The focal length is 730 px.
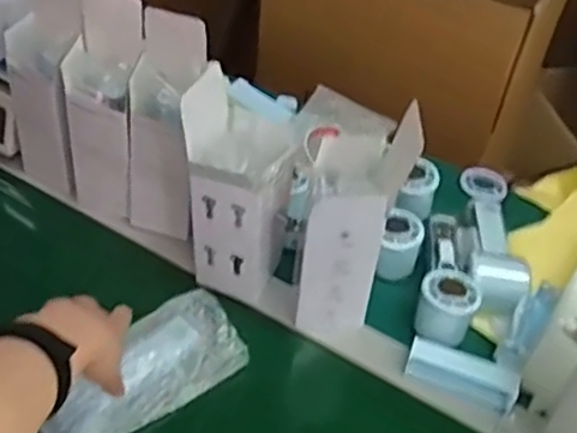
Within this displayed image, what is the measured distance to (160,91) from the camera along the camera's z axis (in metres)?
0.743

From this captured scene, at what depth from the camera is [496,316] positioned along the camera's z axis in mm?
771

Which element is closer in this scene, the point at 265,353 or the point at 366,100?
the point at 265,353

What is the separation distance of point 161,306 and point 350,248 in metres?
0.196

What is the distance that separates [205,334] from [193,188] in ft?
0.475

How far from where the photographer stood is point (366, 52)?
1165 mm

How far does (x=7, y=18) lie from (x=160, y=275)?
358mm

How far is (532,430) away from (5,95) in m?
0.664

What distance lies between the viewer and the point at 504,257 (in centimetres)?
78.9

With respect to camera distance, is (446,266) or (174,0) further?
(174,0)

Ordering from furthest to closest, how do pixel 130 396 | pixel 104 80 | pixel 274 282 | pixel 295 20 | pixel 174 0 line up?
1. pixel 174 0
2. pixel 295 20
3. pixel 274 282
4. pixel 104 80
5. pixel 130 396

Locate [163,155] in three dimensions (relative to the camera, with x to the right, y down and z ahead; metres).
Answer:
(-0.136, -0.067, 0.780)

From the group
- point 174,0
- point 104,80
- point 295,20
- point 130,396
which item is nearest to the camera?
point 130,396

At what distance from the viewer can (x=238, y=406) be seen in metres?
0.757

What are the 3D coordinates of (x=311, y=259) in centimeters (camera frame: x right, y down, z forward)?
(2.1, 4.0, 68.0)

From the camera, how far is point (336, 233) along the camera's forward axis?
2.165 feet

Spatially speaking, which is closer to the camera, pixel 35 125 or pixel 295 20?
pixel 35 125

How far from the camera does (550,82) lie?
171.2cm

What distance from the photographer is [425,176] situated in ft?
2.760

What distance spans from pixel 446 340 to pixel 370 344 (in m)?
0.075

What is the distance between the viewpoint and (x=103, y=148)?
0.776 meters

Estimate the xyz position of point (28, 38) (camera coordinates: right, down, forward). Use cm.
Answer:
(-28.6, -19.5, 77.2)

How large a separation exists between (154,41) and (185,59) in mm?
37
